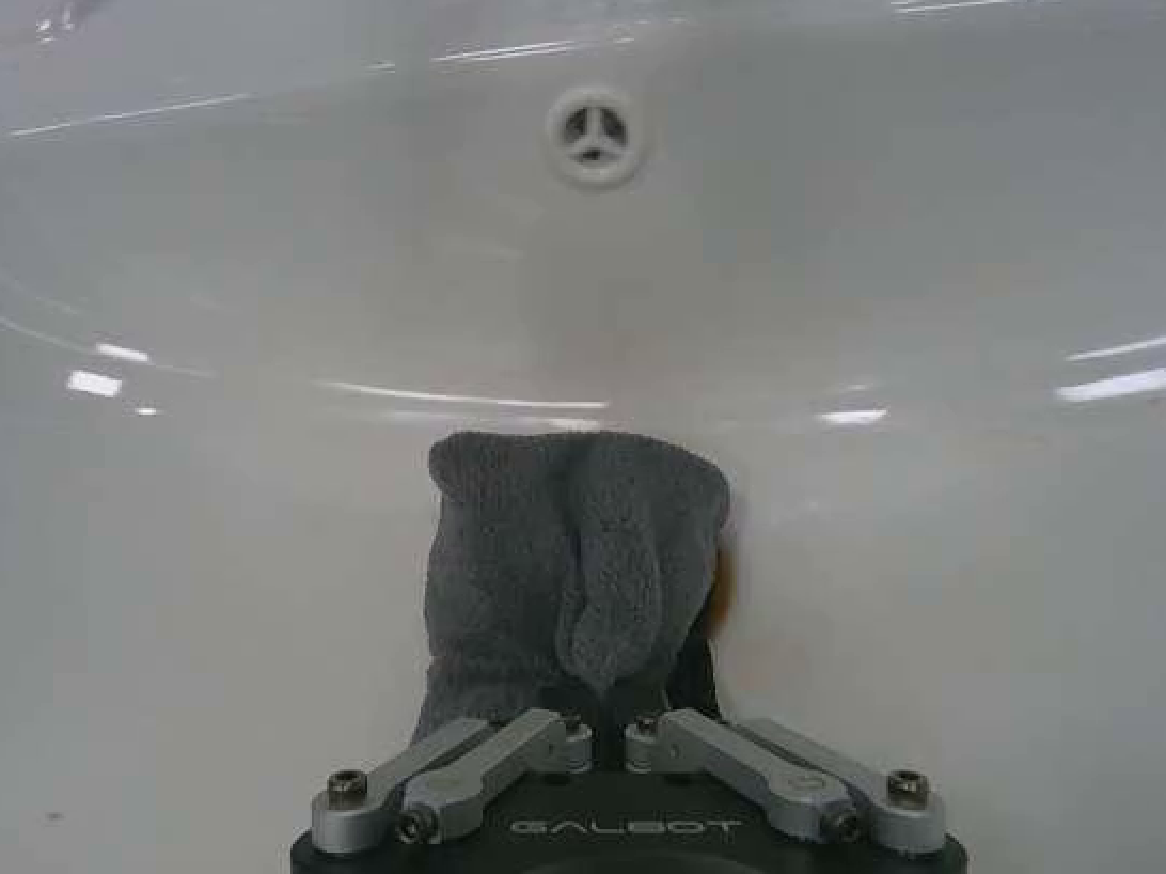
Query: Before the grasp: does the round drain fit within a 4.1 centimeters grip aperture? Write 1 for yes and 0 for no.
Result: 1
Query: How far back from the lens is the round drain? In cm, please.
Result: 24.0 centimeters
